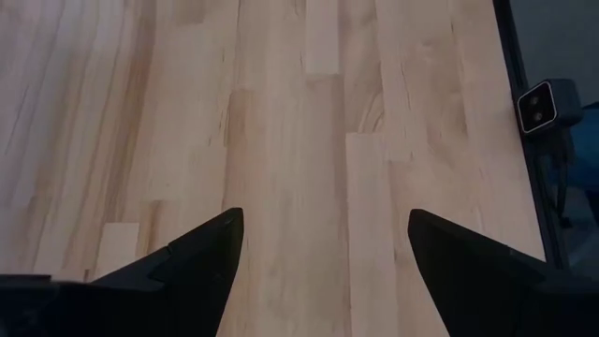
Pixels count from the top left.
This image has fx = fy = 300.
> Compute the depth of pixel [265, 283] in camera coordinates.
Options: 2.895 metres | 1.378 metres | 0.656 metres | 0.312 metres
0.312 metres
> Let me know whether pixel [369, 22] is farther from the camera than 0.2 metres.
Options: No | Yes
Yes
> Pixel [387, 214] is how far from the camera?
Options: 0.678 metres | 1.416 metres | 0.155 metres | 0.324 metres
0.324 metres
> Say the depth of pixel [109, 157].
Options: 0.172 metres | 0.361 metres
0.361 metres
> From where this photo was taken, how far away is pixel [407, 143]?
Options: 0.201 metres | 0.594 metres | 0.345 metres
0.345 metres
